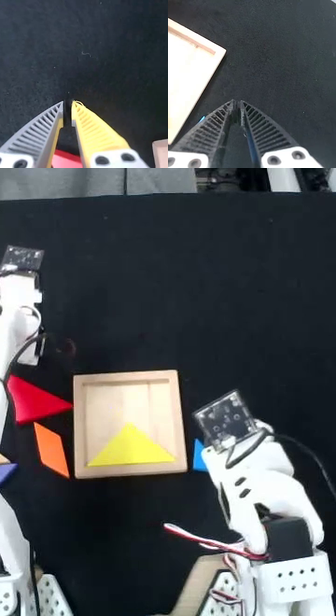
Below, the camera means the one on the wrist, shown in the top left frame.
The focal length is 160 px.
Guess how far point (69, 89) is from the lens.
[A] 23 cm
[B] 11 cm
[B] 11 cm
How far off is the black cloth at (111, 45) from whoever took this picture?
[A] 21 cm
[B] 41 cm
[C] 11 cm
[C] 11 cm
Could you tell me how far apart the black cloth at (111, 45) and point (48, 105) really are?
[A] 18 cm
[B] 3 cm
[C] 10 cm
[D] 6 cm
[D] 6 cm
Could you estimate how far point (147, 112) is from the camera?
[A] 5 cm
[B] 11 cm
[B] 11 cm
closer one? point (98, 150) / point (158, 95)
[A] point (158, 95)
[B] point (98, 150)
[B] point (98, 150)
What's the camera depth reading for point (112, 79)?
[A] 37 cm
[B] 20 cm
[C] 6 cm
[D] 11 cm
[D] 11 cm
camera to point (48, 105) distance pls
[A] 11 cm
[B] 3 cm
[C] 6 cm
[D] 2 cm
[A] 11 cm
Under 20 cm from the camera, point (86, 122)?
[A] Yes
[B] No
[A] Yes
